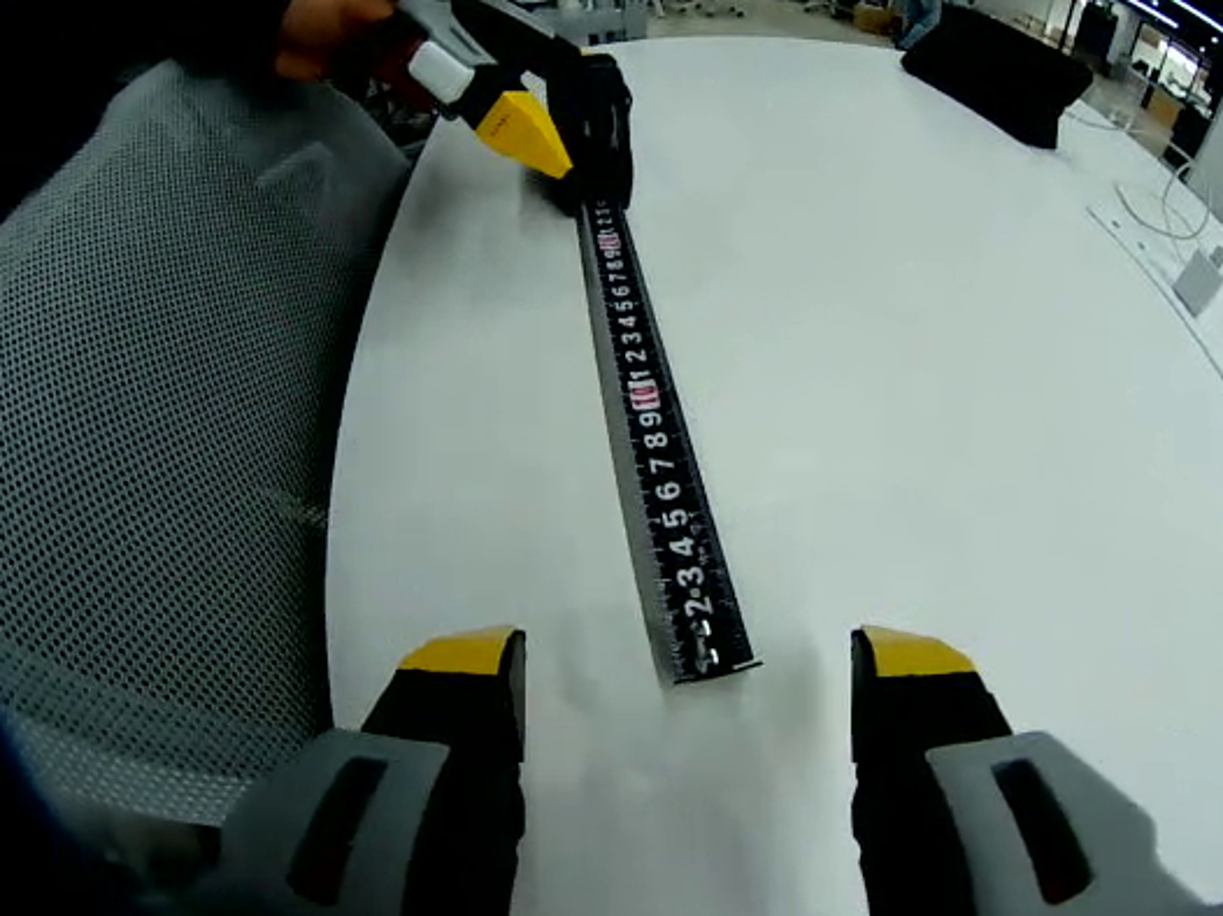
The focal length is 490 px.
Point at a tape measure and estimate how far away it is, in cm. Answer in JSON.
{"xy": [703, 645], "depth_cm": 13.1}
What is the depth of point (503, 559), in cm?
15.8
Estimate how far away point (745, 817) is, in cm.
10.9
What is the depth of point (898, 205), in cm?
28.0
